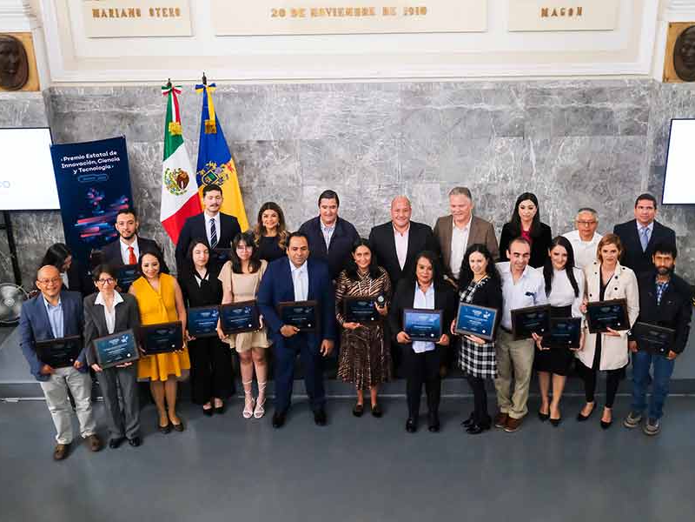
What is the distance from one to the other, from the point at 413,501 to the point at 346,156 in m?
4.19

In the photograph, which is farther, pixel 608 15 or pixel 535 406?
pixel 608 15

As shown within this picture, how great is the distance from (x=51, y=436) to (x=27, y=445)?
21 cm

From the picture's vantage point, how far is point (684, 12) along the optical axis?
300 inches

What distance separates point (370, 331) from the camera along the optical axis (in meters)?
6.14

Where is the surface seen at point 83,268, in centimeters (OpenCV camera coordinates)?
(-280, 8, 799)

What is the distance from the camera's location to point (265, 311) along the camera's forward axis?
6049 millimetres

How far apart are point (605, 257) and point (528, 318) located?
764 mm

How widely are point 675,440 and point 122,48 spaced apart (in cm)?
670

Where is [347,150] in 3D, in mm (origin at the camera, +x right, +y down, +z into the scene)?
(-5, -1235, 8399)

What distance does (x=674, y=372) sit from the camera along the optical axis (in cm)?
676

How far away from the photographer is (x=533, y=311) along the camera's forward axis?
5.68 m

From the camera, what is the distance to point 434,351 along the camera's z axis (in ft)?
19.5

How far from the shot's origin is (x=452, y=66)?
8.10m

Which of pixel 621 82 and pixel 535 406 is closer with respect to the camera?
pixel 535 406

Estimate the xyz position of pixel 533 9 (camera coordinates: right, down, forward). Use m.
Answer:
(1.97, -2.65, 7.86)

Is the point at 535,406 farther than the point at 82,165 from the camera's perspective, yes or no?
No

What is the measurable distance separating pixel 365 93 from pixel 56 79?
3401 mm

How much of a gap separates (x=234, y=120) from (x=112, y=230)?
5.88ft

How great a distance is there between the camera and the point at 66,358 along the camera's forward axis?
5726 mm

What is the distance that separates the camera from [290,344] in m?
6.18
